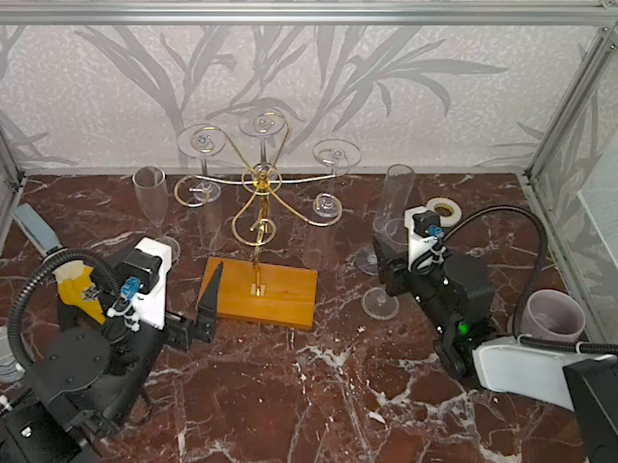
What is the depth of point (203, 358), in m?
0.955
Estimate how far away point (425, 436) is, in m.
0.866
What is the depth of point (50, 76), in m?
1.088
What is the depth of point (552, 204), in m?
1.229
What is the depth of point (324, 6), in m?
0.974
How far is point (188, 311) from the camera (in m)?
1.009
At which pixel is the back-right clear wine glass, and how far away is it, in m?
(337, 155), 0.802 m
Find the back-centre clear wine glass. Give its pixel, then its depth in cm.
(267, 125), 82.6 cm
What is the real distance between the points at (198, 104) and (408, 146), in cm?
48.5
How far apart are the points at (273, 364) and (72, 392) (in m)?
0.534
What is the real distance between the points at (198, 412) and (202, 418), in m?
0.014
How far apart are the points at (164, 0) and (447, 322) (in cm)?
71.4
